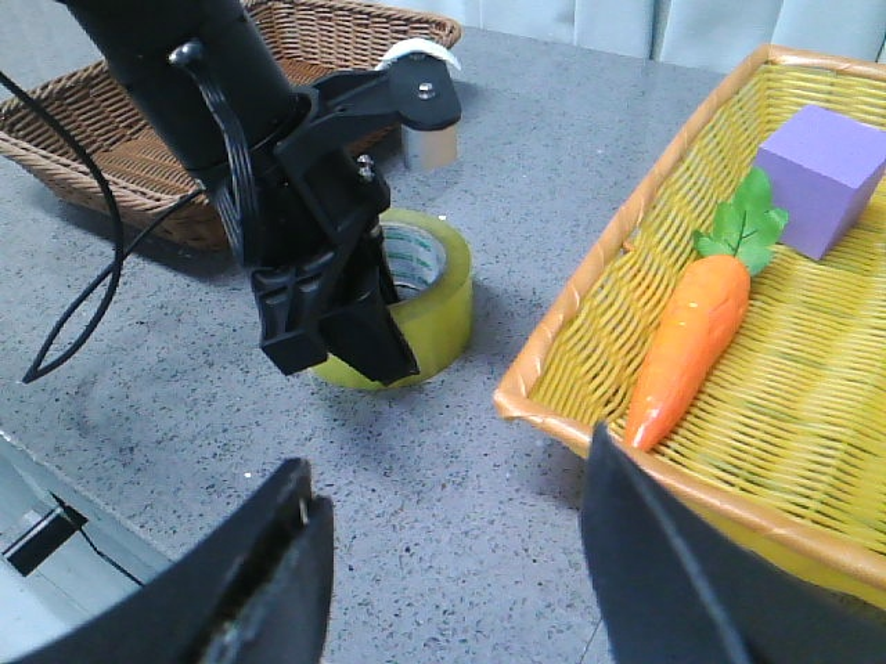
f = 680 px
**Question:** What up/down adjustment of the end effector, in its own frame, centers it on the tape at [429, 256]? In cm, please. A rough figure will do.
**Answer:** The up/down offset of the tape at [429, 256] from the tool axis, in gripper coordinates, is 4cm down.

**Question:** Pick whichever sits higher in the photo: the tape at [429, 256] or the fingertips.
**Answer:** The tape at [429, 256] is higher in the photo.

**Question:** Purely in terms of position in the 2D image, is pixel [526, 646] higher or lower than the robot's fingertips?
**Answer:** In the 2D image, pixel [526, 646] appears lower than the robot's fingertips.

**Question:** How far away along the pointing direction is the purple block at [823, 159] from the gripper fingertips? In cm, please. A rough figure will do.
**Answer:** The purple block at [823, 159] is 31cm ahead.

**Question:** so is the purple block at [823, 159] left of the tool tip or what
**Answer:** No

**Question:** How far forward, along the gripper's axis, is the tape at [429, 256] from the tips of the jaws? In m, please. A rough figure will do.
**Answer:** It's 0.30m.

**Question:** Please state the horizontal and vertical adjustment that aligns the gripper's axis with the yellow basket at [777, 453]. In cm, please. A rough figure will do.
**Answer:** It's 16cm to the right and 11cm down.

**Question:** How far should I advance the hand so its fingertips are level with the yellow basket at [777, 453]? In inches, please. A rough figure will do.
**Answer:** Approx. 7in.

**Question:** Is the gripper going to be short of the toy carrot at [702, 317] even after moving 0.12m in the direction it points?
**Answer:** Yes

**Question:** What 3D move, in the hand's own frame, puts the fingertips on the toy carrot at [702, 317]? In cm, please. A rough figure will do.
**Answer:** It's 13cm to the right, 5cm down and 23cm forward in the gripper's frame.

